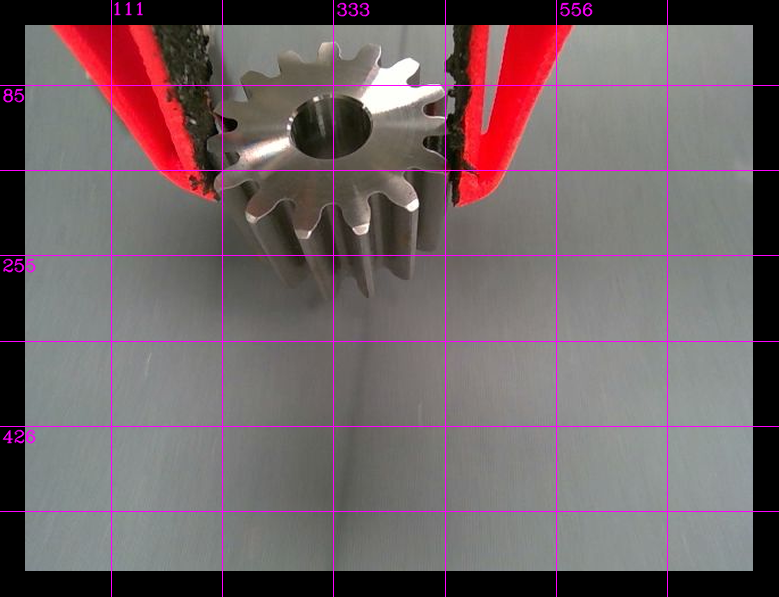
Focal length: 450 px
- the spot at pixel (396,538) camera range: 107 millimetres
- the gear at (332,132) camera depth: 87 millimetres
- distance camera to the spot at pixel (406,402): 121 millimetres
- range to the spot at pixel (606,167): 155 millimetres
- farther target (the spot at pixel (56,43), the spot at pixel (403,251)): the spot at pixel (56,43)
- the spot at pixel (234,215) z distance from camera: 84 millimetres
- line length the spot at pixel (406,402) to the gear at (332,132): 72 millimetres
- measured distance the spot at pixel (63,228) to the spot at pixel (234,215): 98 millimetres
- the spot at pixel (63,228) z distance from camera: 144 millimetres
